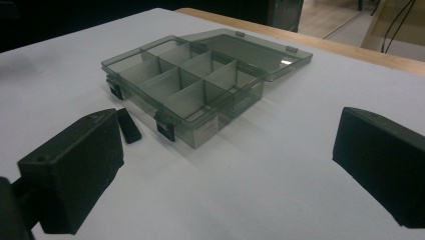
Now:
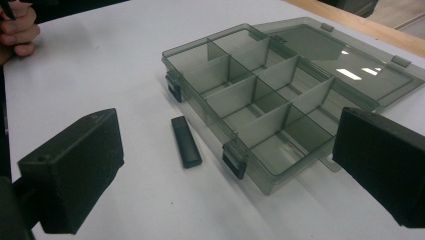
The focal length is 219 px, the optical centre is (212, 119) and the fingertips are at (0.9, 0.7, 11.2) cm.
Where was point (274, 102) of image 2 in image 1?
[192, 82]
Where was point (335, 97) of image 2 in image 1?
[242, 76]
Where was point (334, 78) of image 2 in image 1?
[236, 60]
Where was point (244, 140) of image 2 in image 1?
[169, 107]
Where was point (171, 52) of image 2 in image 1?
[110, 61]
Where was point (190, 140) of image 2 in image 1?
[131, 123]
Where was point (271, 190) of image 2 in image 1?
[194, 141]
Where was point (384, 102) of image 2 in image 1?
[280, 75]
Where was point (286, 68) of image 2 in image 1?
[203, 61]
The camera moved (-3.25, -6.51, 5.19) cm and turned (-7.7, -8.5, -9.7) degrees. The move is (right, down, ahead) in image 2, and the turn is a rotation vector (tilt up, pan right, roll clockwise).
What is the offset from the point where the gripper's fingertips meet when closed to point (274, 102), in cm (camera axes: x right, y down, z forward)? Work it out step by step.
Match in image 1: (192, 82)
Lens distortion: small
Without the rotation = (192, 82) rotated by (7.7, 8.5, 9.7) degrees = (234, 51)
Shift in y = 51 - 102 = -51 px
Pixels from centre = 51 - 119 = -68 px
Depth = (focal length * move down - pixels from centre * move ahead) / shift = (219 * (-6.51) - (-68) * 5.19) / (-51) = (-1425.69 - (-352.92)) / (-51) = -1072.77 / (-51) = 21.0 cm
Right of the camera = (x - centre x) * depth / focal length = (274 - 212) * 21.0 / 219 = 5.9 cm
Down from the camera = (y - centre y) * depth / focal length = (102 - 119) * 21.0 / 219 = -1.6 cm
Offset = (right, down, depth) - fingertips = (5.9, -1.6, 21.0) - (0.9, 0.7, 11.2) = (5.0, -2.3, 9.8) cm
Would closing now pinch that exact spot? no
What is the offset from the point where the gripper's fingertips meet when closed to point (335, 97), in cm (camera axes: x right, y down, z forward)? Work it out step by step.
Match in image 1: (242, 76)
Lens distortion: small
Without the rotation = (242, 76) rotated by (7.7, 8.5, 9.7) degrees = (288, 51)
Shift in x = 288 - 335 = -47 px
Pixels from centre = 288 - 212 = 76 px
Depth = (focal length * move right - pixels from centre * move ahead) / shift = (219 * (-3.25) - 76 * 5.19) / (-47) = (-711.75 - 394.44) / (-47) = -1106.19 / (-47) = 23.5 cm
Right of the camera = (x - centre x) * depth / focal length = (335 - 212) * 23.5 / 219 = 13.2 cm
Down from the camera = (y - centre y) * depth / focal length = (97 - 119) * 23.5 / 219 = -2.4 cm
Offset = (right, down, depth) - fingertips = (13.2, -2.4, 23.5) - (0.9, 0.7, 11.2) = (12.3, -3.1, 12.3) cm
Would closing now pinch that exact spot? no
